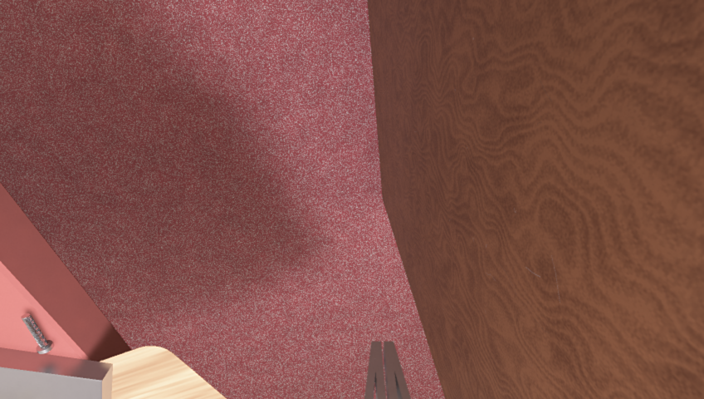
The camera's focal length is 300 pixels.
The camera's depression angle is 60 degrees.
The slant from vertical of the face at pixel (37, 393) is 90 degrees.
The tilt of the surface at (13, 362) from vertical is 0 degrees.
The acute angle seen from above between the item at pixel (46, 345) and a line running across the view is 85 degrees.
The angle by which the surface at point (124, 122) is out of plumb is 90 degrees.
